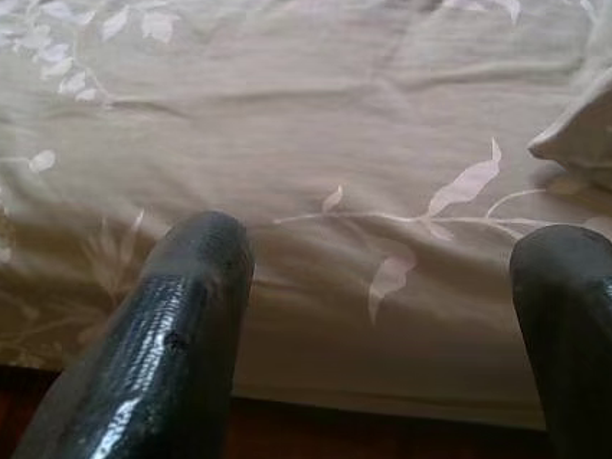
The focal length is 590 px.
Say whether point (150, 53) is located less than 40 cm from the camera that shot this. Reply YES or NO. NO
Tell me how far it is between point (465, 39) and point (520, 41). around 41 mm
